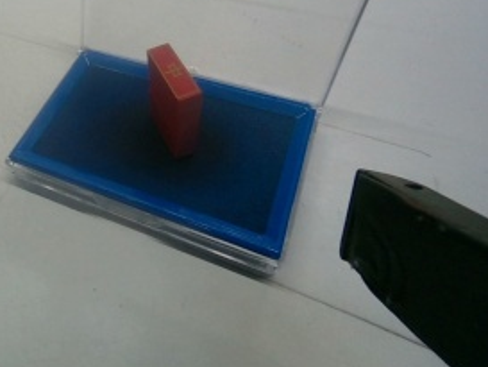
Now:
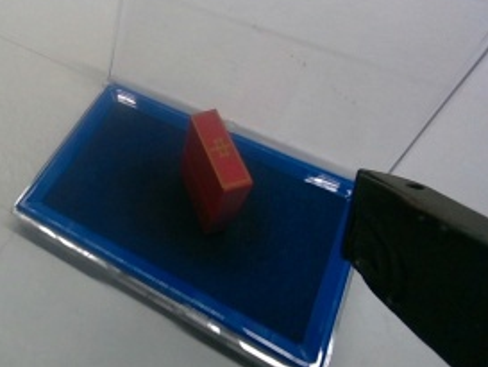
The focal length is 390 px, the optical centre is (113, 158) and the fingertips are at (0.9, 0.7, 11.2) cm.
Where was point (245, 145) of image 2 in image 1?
[206, 85]
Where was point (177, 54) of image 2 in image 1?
[141, 23]
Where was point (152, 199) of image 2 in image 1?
[128, 137]
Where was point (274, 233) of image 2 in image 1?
[235, 151]
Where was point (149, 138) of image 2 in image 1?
[121, 90]
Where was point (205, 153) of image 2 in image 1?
[162, 78]
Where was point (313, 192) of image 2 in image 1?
[266, 116]
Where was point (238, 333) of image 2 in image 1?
[212, 235]
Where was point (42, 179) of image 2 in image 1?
[30, 133]
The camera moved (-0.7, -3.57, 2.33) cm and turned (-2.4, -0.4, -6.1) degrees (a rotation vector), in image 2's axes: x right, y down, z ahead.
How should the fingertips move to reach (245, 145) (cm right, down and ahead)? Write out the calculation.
Same point in image 1: (206, 85)
Lens distortion: small
Corrected for the turn = (206, 85) rotated by (2.4, 0.4, 6.1) degrees = (218, 78)
Disparity in y = 78 - 145 = -67 px
Pixels from centre = 78 - 158 = -80 px
Depth = (focal length * move down - pixels from centre * move ahead) / disparity = (390 * (-3.57) - (-80) * 2.33) / (-67) = (-1392.3 - (-186.4)) / (-67) = -1205.9 / (-67) = 18.0 cm
Right of the camera = (x - centre x) * depth / focal length = (245 - 113) * 18.0 / 390 = 6.1 cm
Down from the camera = (y - centre y) * depth / focal length = (145 - 158) * 18.0 / 390 = -0.6 cm
Offset = (right, down, depth) - fingertips = (6.1, -0.6, 18.0) - (0.9, 0.7, 11.2) = (5.2, -1.3, 6.8) cm
Would the fingertips close on that exact spot? no
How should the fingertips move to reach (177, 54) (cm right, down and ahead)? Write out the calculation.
Same point in image 1: (141, 23)
Lens distortion: small
Corrected for the turn = (141, 23) rotated by (2.4, 0.4, 6.1) degrees = (159, 8)
Disparity in y = 8 - 54 = -46 px
Pixels from centre = 8 - 158 = -150 px
Depth = (focal length * move down - pixels from centre * move ahead) / disparity = (390 * (-3.57) - (-150) * 2.33) / (-46) = (-1392.3 - (-349.5)) / (-46) = -1042.8 / (-46) = 22.7 cm
Right of the camera = (x - centre x) * depth / focal length = (177 - 113) * 22.7 / 390 = 3.7 cm
Down from the camera = (y - centre y) * depth / focal length = (54 - 158) * 22.7 / 390 = -6.1 cm
Offset = (right, down, depth) - fingertips = (3.7, -6.1, 22.7) - (0.9, 0.7, 11.2) = (2.8, -6.8, 11.5) cm
Would the fingertips close on that exact spot? no
